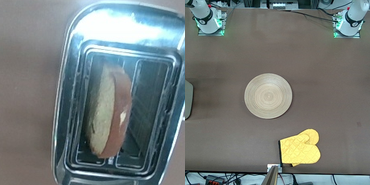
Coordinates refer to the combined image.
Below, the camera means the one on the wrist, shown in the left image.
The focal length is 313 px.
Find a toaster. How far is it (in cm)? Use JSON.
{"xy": [123, 22], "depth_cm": 33.9}
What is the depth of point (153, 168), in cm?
40.8
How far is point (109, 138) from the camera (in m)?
0.335
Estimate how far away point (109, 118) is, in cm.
33.4
